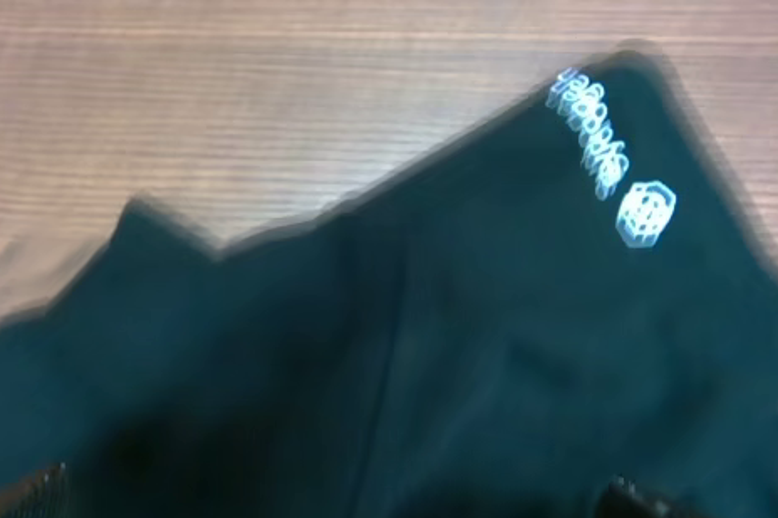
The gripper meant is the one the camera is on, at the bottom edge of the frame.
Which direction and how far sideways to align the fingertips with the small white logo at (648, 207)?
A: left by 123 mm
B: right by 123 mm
B
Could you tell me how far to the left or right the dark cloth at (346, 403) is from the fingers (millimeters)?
right by 2 mm
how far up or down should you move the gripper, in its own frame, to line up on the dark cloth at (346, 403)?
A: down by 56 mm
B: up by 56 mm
A
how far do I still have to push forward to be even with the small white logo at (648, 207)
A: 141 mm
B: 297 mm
A
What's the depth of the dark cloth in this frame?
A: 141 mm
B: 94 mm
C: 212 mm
C
